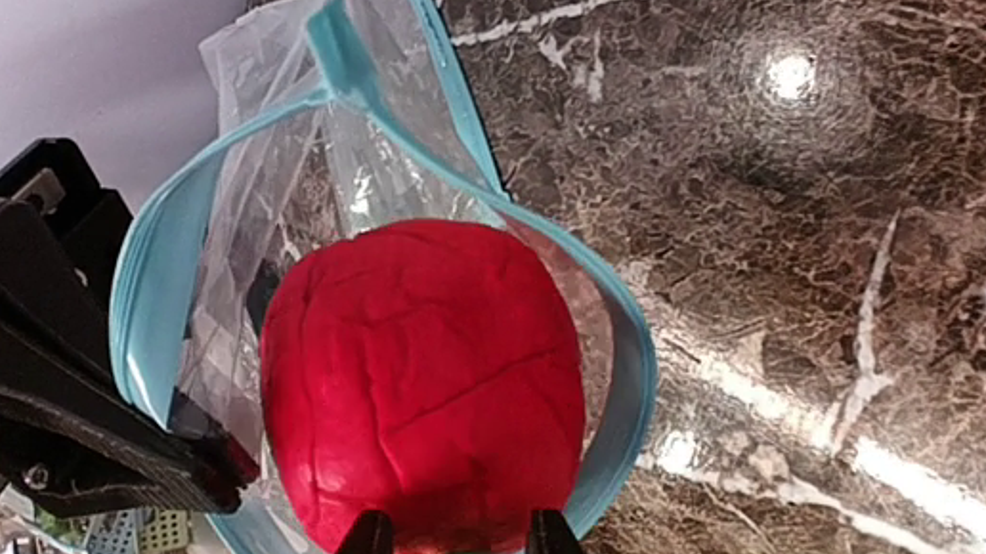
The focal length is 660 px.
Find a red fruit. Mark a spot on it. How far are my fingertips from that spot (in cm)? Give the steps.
Where the fingertips would meet: pixel (460, 537), depth ≈ 9.4 cm
Red fruit: pixel (423, 358), depth ≈ 10.1 cm
Forward = object depth - fingertip depth = 10.1 - 9.4 = 0.7 cm
Right of the fingertips ≈ -0.6 cm
Down from the fingertips ≈ -2.8 cm
Distance = √(forward² + right² + down²) = √(0.7² + (-0.6)² + (-2.8)²) = 2.9 cm
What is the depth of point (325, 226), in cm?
42.8
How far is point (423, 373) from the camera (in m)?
0.100
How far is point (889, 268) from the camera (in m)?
0.150
